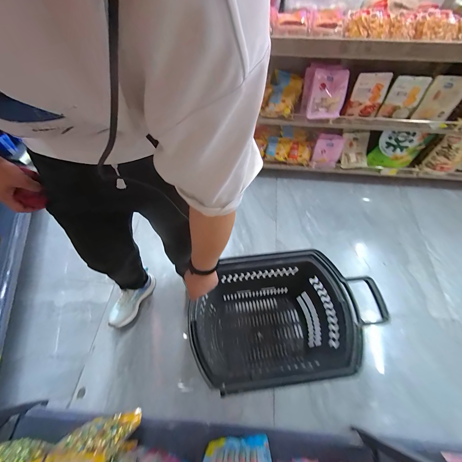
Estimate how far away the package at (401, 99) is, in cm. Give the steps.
Edge pixels: (377, 116), (432, 78)
Actual size ~ 30.9 cm
Size in pixels = sqrt((432 - 377)**2 + (116 - 78)**2) = 67 px
Focal length ~ 230 px
Depth = focal length * actual size / size in pixels = 230 * 30.9 / 67 = 106.1 cm
